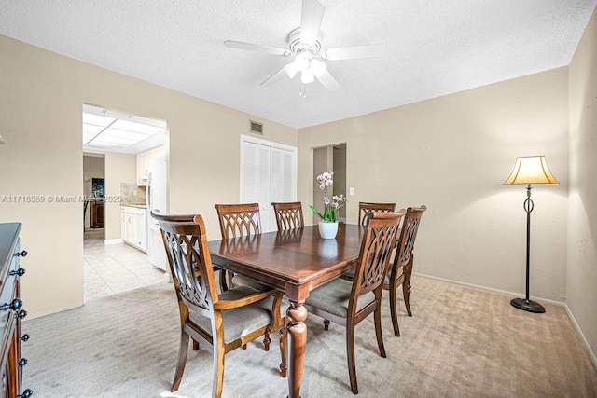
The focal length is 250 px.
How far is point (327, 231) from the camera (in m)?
2.11
